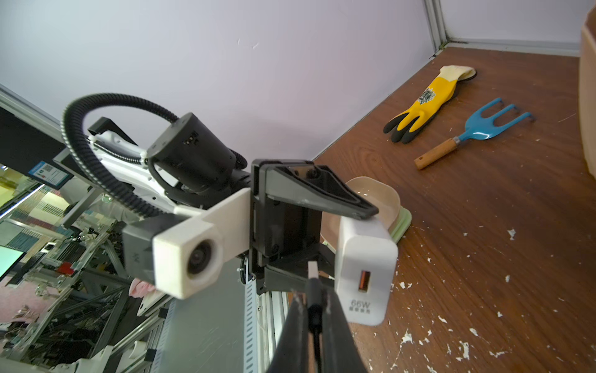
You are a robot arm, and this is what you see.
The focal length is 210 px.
**Question:** Of the white charger cube at (365,268) and point (316,190), which lies nearer to the camera?
**Answer:** the white charger cube at (365,268)

**Question:** i need the depth for point (466,119)
Roughly is fine.
**Answer:** 17 in

**Question:** So how far away from us is point (187,342) in this picture? Roughly is fine.
**Answer:** 23 in

**Question:** What's the distance to point (483,32) from the camera position? Roughly is fine.
**Answer:** 21 in

